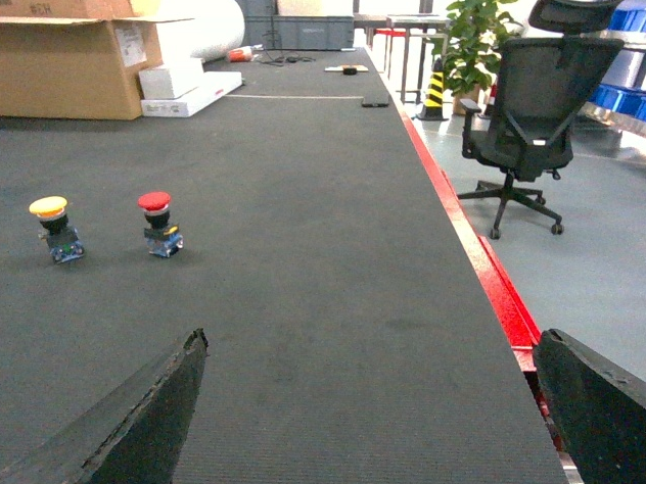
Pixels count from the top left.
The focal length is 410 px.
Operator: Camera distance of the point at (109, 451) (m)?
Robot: around 0.063 m
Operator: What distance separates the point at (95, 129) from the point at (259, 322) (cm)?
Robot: around 91.5 cm
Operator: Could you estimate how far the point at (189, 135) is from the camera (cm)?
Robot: around 103.5 cm
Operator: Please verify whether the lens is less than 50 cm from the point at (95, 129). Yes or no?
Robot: no
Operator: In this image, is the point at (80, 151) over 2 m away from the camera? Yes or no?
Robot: no
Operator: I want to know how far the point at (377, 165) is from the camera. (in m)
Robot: around 0.850 m
